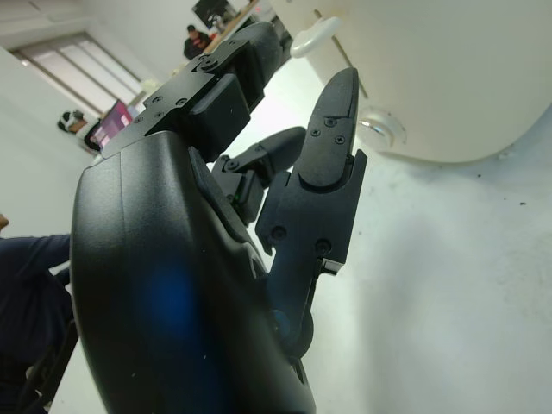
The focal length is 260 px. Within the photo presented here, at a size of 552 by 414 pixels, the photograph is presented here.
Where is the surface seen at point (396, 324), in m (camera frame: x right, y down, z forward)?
(0.071, 0.070, 0.143)

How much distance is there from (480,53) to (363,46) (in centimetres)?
5.4

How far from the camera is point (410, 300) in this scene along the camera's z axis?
0.14 m

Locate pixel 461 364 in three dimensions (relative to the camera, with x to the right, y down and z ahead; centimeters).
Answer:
(8.8, 7.5, 11.6)

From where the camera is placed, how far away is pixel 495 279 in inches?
4.93

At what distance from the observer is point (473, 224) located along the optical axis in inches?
5.73

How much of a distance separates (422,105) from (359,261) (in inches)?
4.17

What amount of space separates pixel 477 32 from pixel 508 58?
2.2 cm

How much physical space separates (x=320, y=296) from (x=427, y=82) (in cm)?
14.9

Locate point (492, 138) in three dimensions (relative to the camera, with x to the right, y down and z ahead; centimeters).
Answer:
(12.7, -3.5, 14.4)

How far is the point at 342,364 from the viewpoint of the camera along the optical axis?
5.92 inches

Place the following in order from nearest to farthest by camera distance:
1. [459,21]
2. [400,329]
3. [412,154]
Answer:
[459,21] → [400,329] → [412,154]

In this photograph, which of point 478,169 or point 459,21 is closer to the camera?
point 459,21

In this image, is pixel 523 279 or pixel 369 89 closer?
pixel 523 279

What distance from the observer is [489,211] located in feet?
0.47

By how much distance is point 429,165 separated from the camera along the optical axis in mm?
187

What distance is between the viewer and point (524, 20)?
10.5 cm

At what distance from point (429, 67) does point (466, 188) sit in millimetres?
80

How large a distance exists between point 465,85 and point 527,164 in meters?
0.06

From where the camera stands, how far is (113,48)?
3.43m

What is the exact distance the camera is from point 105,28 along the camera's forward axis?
322.0cm

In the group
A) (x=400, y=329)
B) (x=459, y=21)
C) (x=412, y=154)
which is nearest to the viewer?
(x=459, y=21)
